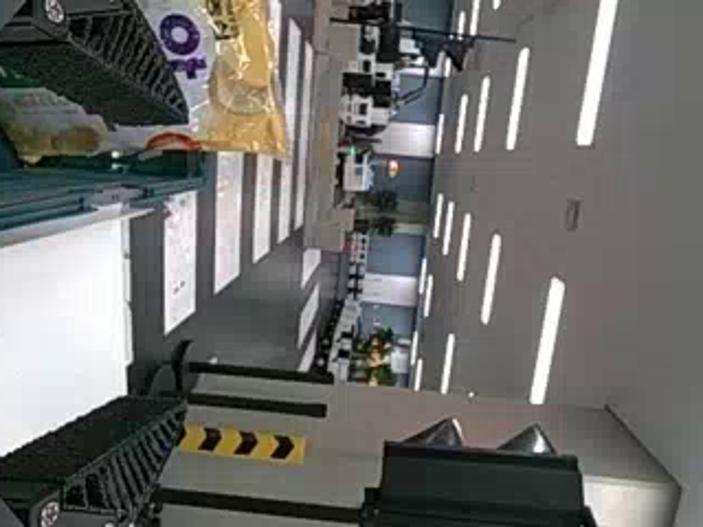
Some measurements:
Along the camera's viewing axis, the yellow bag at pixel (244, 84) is 38 cm out.
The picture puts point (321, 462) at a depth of 245 cm.
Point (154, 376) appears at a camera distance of 240 cm.
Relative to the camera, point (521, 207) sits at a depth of 547 cm.
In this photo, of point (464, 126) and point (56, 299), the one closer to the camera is point (56, 299).
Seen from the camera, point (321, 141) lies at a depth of 702 cm.
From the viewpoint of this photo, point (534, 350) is 456 cm away.
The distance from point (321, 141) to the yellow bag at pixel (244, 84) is 685 cm.
